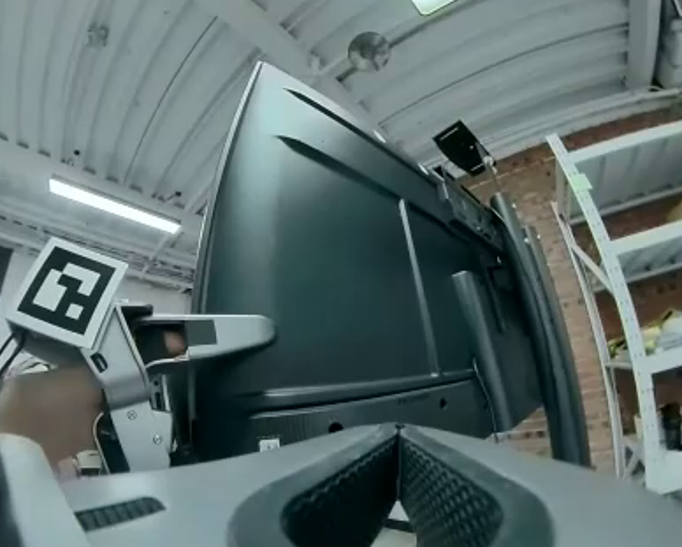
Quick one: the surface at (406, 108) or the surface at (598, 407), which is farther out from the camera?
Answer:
The surface at (406, 108).
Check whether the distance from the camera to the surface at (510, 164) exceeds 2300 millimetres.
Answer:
Nope.
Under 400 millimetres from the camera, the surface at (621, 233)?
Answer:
Nope.
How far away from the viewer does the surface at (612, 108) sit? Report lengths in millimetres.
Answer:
1043 millimetres.
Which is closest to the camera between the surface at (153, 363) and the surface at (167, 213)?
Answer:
The surface at (153, 363).
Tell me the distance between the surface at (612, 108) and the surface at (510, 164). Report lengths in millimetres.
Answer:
835 millimetres.
